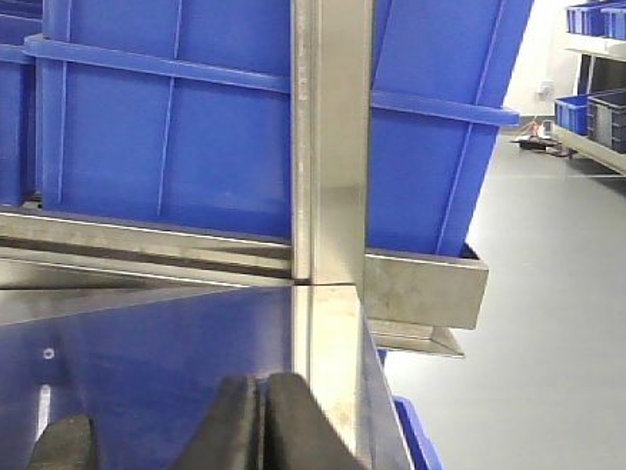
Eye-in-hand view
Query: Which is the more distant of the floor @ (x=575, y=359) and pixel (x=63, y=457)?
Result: The floor @ (x=575, y=359)
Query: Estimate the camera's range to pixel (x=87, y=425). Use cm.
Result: Roughly 39.4 centimeters
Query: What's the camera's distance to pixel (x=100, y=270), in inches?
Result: Roughly 25.1 inches
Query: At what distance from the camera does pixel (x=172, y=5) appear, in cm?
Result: Roughly 64.5 centimeters
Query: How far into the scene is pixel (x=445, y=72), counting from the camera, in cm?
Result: Roughly 70.3 centimeters
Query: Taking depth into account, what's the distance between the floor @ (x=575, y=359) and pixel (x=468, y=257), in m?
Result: Roughly 1.808 meters
